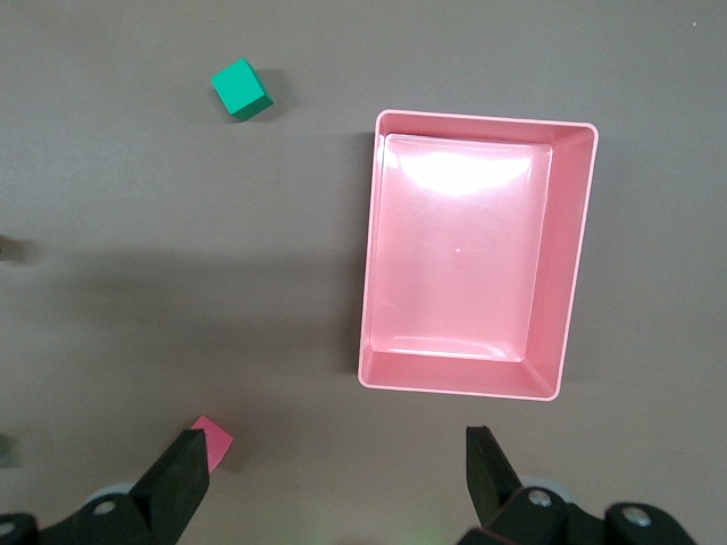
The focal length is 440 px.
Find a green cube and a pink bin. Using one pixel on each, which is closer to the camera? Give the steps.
Green cube: at (241, 90), depth ≈ 52.4 cm
Pink bin: at (481, 198), depth ≈ 58.5 cm
Compare the depths: 52.4 < 58.5
Closer to the camera: green cube
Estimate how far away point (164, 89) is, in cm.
57.3
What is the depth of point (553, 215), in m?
0.561
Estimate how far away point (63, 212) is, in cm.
60.7
